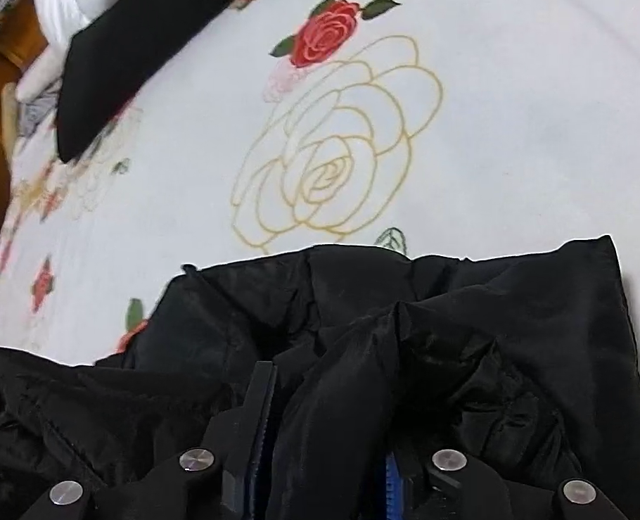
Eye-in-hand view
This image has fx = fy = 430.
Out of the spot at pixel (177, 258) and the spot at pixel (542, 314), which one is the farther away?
the spot at pixel (177, 258)
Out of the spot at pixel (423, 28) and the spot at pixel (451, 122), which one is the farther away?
the spot at pixel (423, 28)
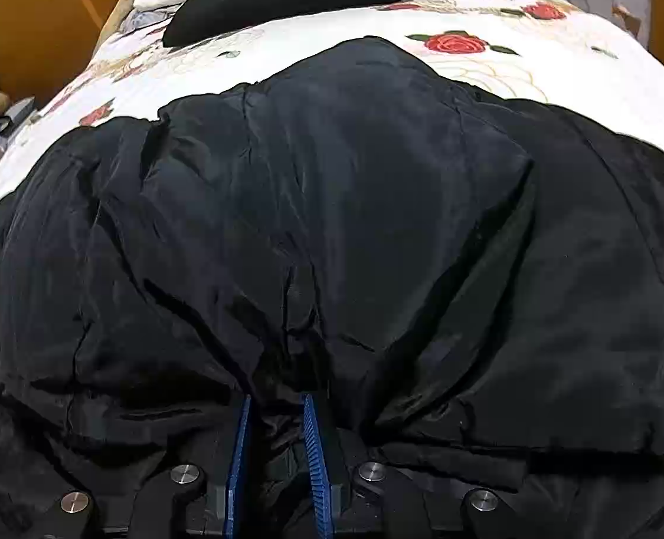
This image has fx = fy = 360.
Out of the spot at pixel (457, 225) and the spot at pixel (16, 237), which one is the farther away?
the spot at pixel (16, 237)
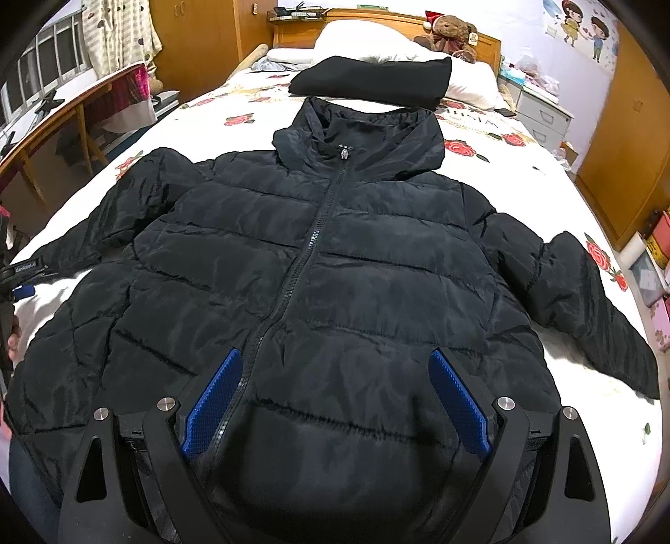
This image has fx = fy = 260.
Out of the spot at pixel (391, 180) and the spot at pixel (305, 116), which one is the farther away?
the spot at pixel (305, 116)
